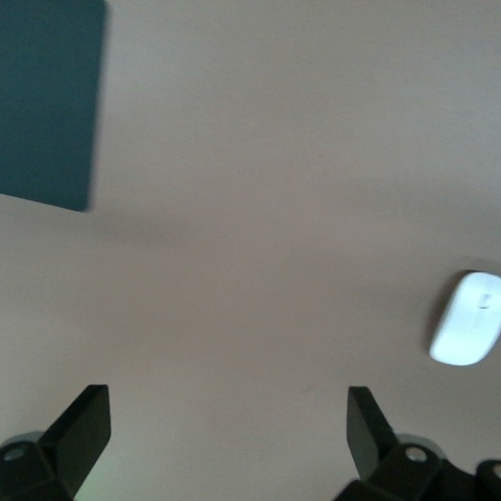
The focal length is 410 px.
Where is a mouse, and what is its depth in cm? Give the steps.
Pixel: (476, 312)
Opposite edges: (451, 364), (495, 275)
Size in pixels = sqrt((495 - 451)^2 + (364 - 275)^2) = 99 px
Actual size ≈ 10.9 cm
Distance = focal length * actual size / size in pixels = 410 * 10.9 / 99 = 45.1 cm
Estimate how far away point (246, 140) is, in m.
0.40
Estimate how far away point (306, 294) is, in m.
0.45
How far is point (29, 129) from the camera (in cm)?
41.2
